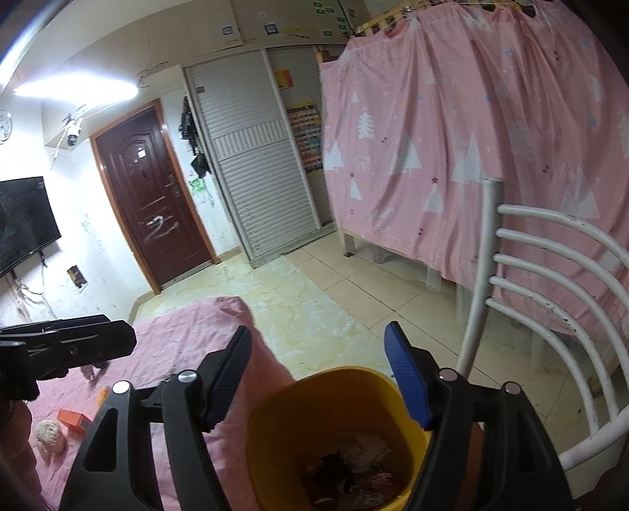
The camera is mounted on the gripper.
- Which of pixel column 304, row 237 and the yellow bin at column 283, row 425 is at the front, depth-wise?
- The yellow bin at column 283, row 425 is closer to the camera.
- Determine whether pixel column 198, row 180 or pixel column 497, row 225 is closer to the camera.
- Pixel column 497, row 225 is nearer.
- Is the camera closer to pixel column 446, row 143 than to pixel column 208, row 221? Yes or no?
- Yes
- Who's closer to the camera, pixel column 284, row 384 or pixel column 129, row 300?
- Closer: pixel column 284, row 384
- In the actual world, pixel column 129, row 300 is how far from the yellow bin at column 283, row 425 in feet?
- About 9.0 ft.
